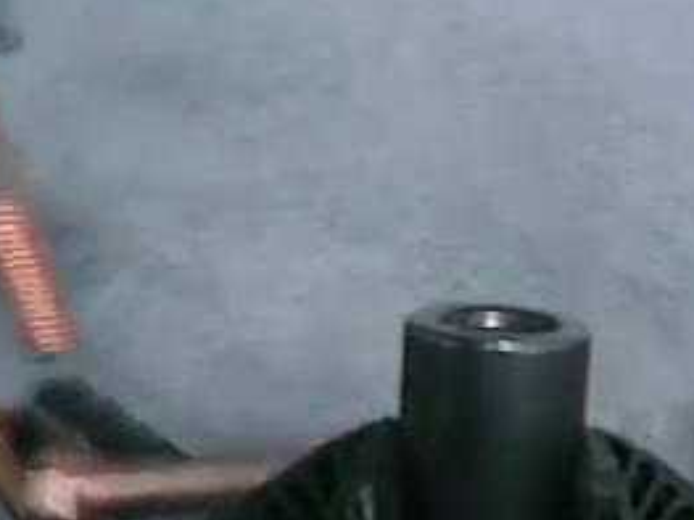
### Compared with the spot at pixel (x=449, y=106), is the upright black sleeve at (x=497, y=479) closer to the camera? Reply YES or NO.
YES

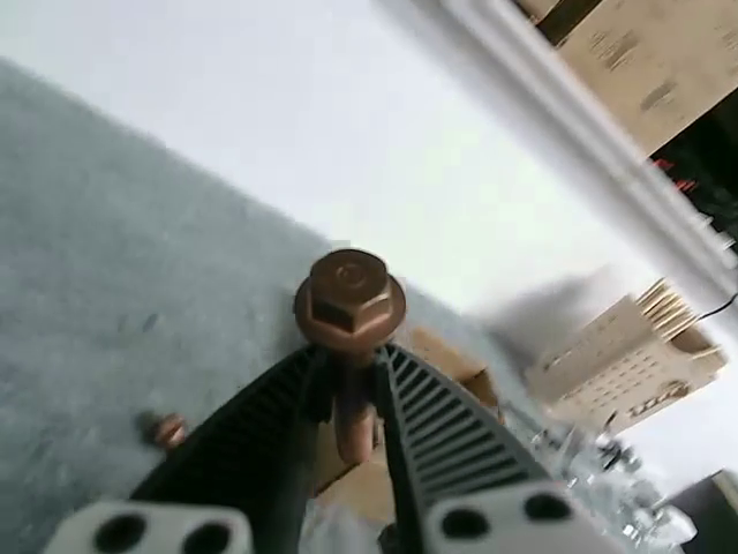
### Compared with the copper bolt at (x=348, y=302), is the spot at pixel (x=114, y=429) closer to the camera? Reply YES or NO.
NO

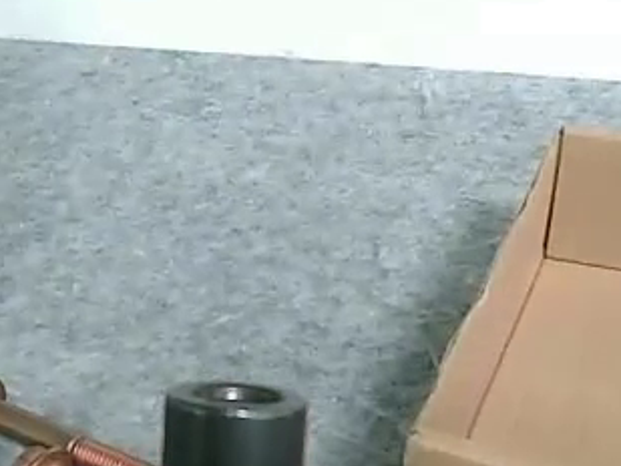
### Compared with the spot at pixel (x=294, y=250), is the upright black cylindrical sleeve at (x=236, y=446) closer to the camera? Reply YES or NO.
YES

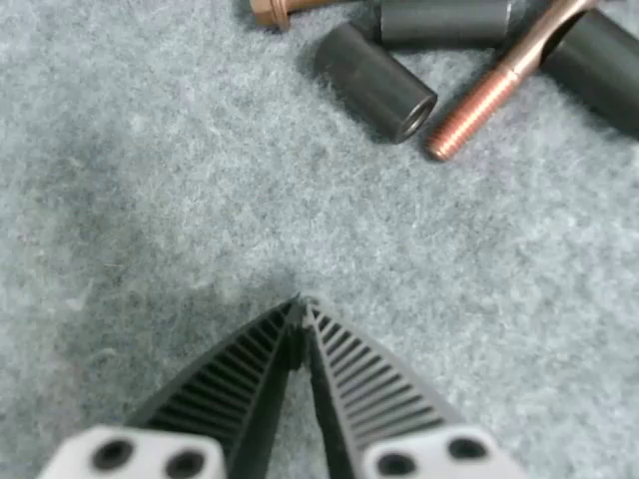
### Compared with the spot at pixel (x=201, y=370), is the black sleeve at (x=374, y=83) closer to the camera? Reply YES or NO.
NO

